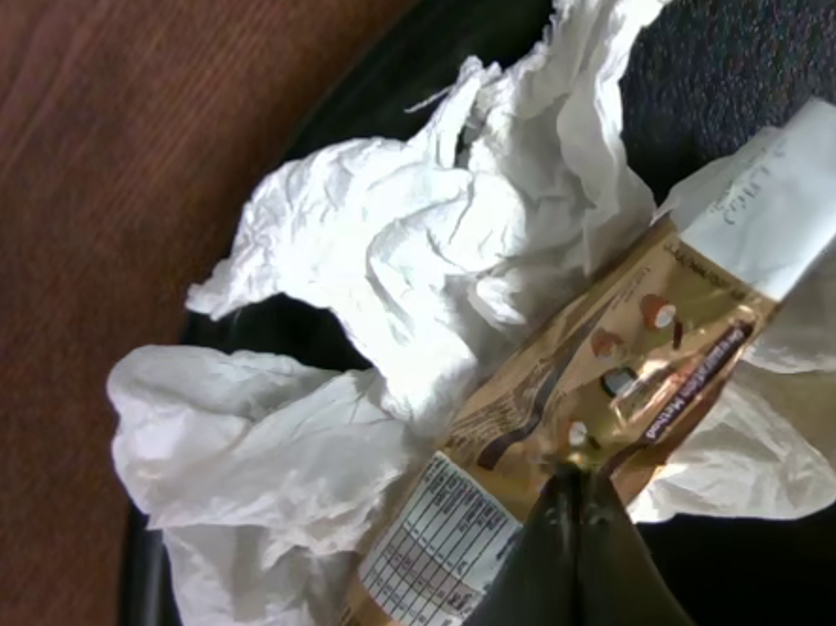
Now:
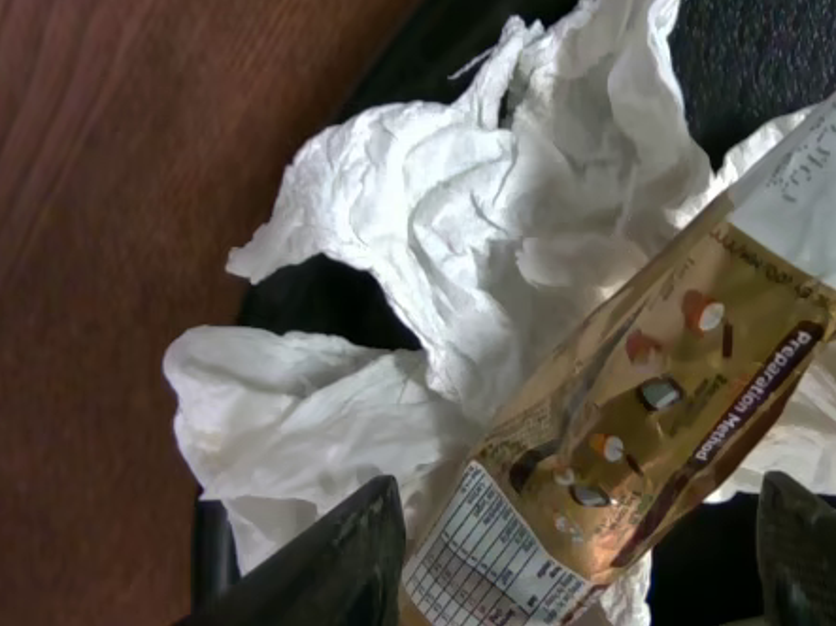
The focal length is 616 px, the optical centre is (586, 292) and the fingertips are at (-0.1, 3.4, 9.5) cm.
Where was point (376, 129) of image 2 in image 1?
[335, 168]
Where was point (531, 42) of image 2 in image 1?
[488, 83]
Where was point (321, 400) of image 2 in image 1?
[274, 424]
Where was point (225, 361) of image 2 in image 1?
[171, 380]
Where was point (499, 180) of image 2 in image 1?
[455, 219]
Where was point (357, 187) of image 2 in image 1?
[316, 227]
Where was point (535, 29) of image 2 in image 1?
[492, 70]
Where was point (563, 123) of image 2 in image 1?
[518, 160]
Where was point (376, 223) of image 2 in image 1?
[334, 259]
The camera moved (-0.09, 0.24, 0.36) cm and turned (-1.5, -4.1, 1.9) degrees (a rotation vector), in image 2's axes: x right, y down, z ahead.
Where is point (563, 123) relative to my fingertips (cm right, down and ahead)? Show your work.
In image 1: (518, 160)
Lens distortion: small
Without the rotation = (518, 160) rotated by (1.5, 4.1, -1.9) degrees = (557, 145)
Disparity in y = 145 - 123 = 22 px
Pixels from centre = 145 - 292 = -147 px
Depth = (focal length * move down - pixels from centre * move ahead) / disparity = (616 * 0.24 - (-147) * 0.36) / 22 = (147.84 - (-52.92)) / 22 = 200.76 / 22 = 9.1 cm
Right of the camera = (x - centre x) * depth / focal length = (563 - 586) * 9.1 / 616 = -0.3 cm
Down from the camera = (y - centre y) * depth / focal length = (123 - 292) * 9.1 / 616 = -2.5 cm
Offset = (right, down, depth) - fingertips = (-0.3, -2.5, 9.1) - (-0.1, 3.4, 9.5) = (-0.2, -5.9, -0.4) cm
Between the fingers? no
